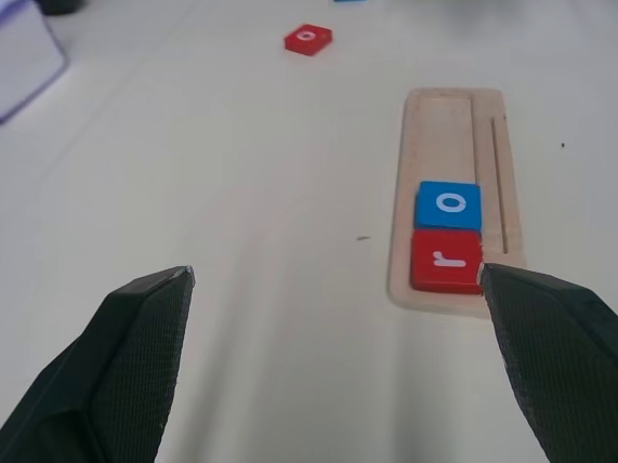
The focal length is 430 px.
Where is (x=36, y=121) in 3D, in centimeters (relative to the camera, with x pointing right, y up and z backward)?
(-20.3, 8.2, -31.1)

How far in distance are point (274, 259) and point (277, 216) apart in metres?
0.026

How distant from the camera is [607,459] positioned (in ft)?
0.204

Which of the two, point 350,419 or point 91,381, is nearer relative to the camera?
point 91,381

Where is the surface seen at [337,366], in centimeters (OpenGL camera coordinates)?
(1.1, -5.4, -17.0)

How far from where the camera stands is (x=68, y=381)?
0.196 feet

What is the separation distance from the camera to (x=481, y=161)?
23.1cm

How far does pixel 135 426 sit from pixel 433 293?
0.457 feet

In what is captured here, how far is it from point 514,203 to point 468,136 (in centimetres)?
5.4

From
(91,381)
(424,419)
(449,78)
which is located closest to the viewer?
(91,381)

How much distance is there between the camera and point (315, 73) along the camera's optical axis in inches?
12.10

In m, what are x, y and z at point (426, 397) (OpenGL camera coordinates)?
(0.044, -0.063, -0.159)

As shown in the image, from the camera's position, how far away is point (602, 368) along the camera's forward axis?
0.208 ft

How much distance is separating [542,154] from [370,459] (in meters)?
0.183

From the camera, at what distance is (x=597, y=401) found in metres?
0.064

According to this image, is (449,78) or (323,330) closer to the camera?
(323,330)

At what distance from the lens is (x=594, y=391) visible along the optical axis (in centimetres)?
6.5

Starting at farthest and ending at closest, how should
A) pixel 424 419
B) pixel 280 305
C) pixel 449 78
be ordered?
pixel 449 78, pixel 280 305, pixel 424 419

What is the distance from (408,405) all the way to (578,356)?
0.100 m

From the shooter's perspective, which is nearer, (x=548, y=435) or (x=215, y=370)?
(x=548, y=435)

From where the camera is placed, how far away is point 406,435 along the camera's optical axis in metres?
0.151

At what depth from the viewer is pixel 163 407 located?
7.9cm

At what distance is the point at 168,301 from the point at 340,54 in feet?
0.922
